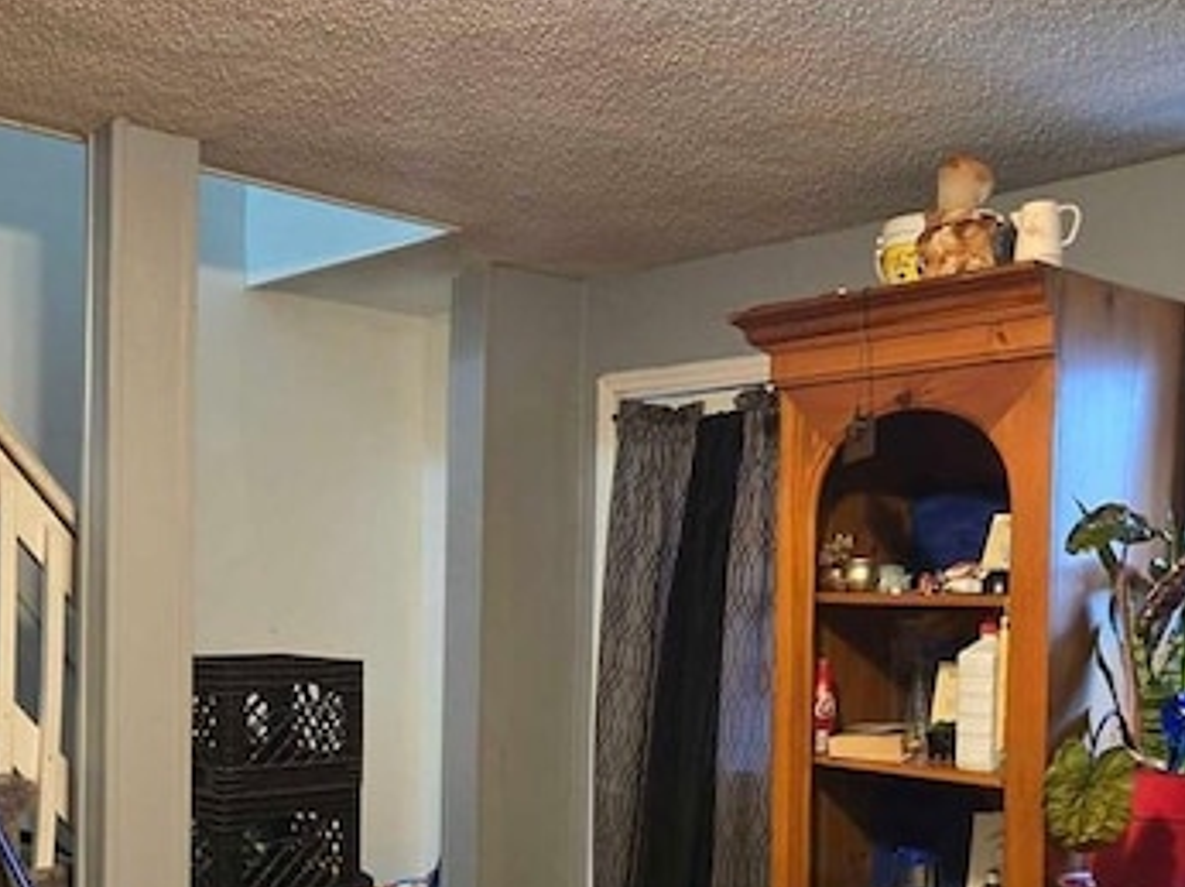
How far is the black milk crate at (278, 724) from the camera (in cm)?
293.2
